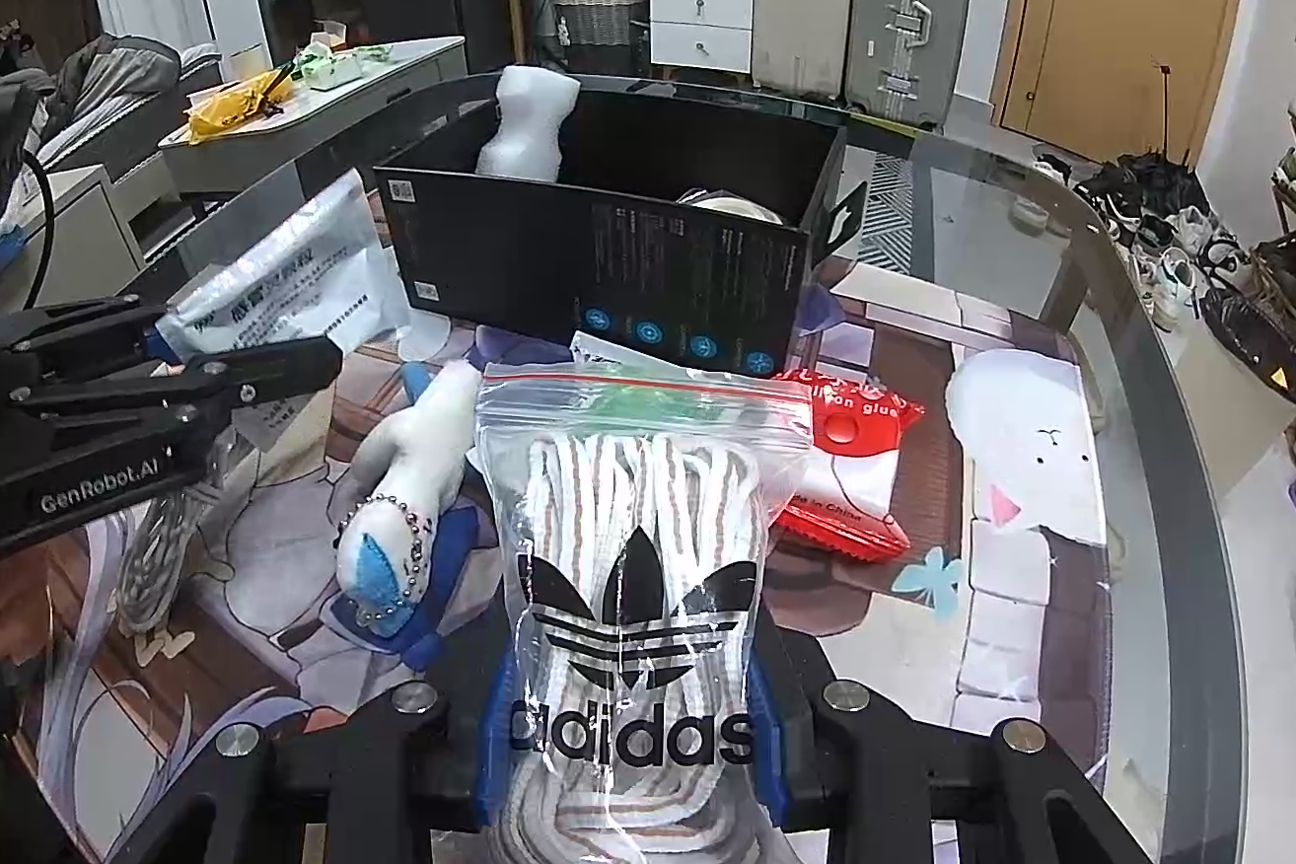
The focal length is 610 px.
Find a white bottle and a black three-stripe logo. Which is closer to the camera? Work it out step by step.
White bottle: pixel (536, 97), depth ≈ 25.9 cm
Black three-stripe logo: pixel (634, 640), depth ≈ 9.8 cm
Compare the depths: 9.8 < 25.9
Answer: black three-stripe logo
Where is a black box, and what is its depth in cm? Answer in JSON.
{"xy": [601, 252], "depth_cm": 20.7}
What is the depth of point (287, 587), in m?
0.174
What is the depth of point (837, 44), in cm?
148.8
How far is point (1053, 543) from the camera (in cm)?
17.8
